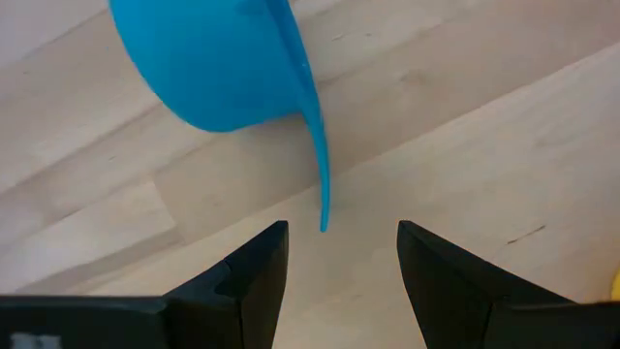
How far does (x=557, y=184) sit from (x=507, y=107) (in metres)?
0.05

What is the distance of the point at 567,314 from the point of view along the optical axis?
1.68 inches

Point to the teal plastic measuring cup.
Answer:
(218, 58)

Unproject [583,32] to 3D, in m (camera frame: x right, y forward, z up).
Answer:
(0.139, 0.160, 0.075)

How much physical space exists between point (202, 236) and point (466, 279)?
5.76 inches

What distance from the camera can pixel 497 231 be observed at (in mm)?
168

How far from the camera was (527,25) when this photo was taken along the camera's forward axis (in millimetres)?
161

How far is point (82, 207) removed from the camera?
17.9 cm

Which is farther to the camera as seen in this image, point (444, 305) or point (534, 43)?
point (534, 43)

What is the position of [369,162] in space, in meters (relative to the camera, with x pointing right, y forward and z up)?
(0.031, 0.169, 0.008)

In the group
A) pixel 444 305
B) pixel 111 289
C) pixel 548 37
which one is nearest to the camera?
pixel 444 305

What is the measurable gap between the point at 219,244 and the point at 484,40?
180mm

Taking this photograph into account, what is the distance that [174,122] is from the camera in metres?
0.17

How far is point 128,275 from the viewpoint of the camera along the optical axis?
7.12 inches

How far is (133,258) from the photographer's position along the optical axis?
18.0 centimetres

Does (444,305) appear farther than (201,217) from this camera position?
No

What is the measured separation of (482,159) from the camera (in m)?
0.17

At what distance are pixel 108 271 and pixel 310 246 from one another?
0.12m
